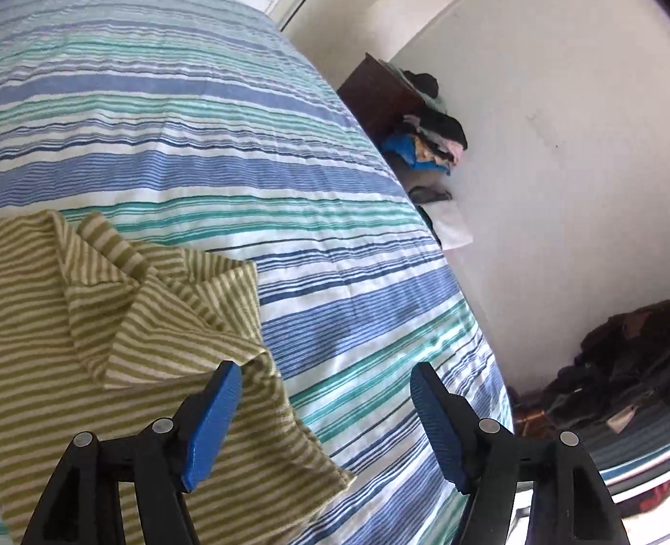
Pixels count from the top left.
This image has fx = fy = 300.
The surface at (349, 354) — depth? Spell it out.
Thirty centimetres

Which sits further from the lens, the surface at (400, 458) or the surface at (259, 486)?
The surface at (400, 458)

Depth-wise, which is further back, the surface at (412, 42) or the surface at (550, 318)?
The surface at (412, 42)

What depth does the camera see the surface at (509, 189) at? Spell it out.
One hundred forty-five centimetres

Please tell me the depth of the surface at (499, 259) as seen from the camera. Spell it out.
One hundred fifty-seven centimetres

